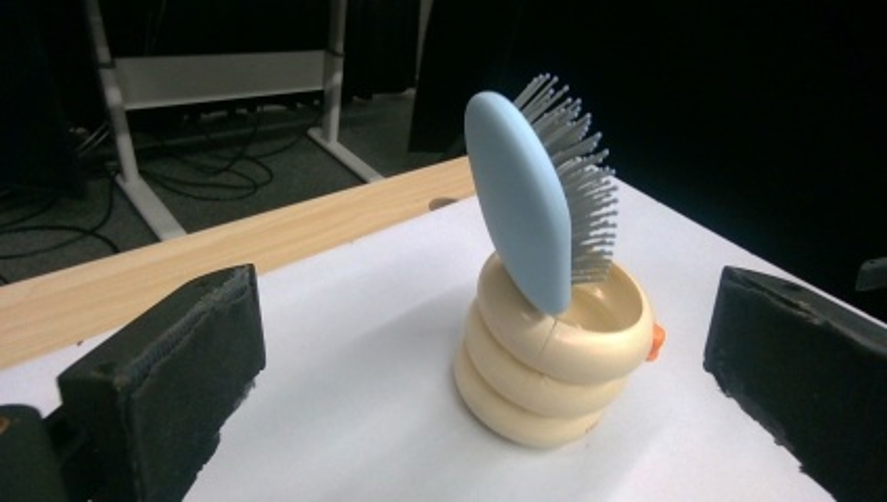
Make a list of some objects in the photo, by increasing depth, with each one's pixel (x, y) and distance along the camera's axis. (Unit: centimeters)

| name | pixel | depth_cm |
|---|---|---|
| light blue hairbrush | [547, 199] | 15.2 |
| cream ribbed cup | [534, 377] | 24.0 |
| white metal stand | [151, 82] | 133.6 |
| black cable | [168, 183] | 147.6 |

